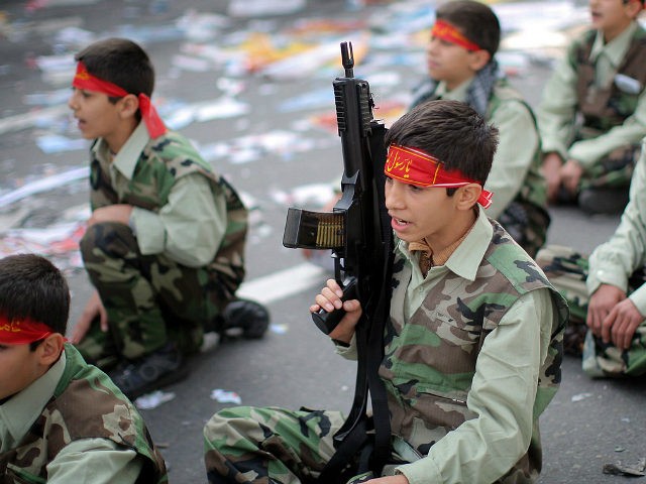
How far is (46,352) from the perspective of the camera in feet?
8.78

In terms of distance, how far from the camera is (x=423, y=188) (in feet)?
8.42

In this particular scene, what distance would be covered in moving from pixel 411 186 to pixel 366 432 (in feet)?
2.49

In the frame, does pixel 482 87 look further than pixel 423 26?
No

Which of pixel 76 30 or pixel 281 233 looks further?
pixel 76 30

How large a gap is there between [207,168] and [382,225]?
135 centimetres

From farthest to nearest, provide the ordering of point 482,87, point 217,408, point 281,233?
point 281,233 > point 482,87 > point 217,408

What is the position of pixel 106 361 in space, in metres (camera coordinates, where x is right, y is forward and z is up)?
(-0.91, 4.02, -0.50)

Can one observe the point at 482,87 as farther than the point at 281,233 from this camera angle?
No

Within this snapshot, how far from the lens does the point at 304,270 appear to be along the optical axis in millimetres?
5078

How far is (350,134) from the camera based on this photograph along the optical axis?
2.64m

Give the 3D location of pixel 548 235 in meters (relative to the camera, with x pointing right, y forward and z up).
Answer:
(1.25, 5.30, 0.04)

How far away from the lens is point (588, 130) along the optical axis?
5.74 metres

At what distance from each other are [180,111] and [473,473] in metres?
6.04

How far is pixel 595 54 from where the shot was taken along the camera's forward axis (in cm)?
558

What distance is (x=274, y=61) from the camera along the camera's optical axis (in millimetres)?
9391

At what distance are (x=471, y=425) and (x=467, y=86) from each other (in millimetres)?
2520

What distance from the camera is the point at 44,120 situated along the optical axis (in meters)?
7.85

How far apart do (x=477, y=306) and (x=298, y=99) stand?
592 cm

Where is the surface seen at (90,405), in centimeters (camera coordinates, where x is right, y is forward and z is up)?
(-64, 265, -45)

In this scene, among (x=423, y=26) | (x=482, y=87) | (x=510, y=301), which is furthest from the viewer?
(x=423, y=26)

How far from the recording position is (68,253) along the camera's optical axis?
529 cm

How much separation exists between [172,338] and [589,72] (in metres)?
3.01
